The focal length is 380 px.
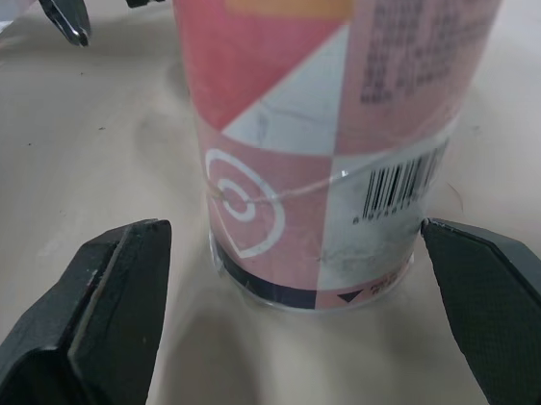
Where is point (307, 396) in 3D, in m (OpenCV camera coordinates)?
(0.008, 0.042, 0.083)

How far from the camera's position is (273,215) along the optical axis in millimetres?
77

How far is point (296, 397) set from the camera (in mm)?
83

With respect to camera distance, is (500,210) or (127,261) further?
(500,210)

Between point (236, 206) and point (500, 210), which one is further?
point (500, 210)

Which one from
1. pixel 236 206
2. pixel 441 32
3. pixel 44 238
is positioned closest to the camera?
pixel 441 32

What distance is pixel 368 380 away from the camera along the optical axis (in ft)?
0.279

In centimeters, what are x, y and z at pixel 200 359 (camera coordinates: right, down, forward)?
(-1.7, 3.7, 9.0)

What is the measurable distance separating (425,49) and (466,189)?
0.084 metres

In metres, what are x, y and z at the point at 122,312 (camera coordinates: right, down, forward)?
(-0.026, 0.019, 0.065)

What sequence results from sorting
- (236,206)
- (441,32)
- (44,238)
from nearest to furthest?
(441,32)
(236,206)
(44,238)

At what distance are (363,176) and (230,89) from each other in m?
0.028

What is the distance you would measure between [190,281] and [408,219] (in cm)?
5.9

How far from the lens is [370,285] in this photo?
0.095m

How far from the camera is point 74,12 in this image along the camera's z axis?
0.134m

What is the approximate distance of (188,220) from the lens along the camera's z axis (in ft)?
0.392

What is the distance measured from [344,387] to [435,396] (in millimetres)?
19

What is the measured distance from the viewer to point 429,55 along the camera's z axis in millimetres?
58

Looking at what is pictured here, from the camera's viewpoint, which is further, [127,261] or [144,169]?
[144,169]

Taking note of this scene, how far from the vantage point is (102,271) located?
0.066 m

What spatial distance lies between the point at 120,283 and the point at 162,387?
3.4cm

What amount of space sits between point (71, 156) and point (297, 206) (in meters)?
0.109

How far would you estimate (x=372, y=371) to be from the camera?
8.6 centimetres
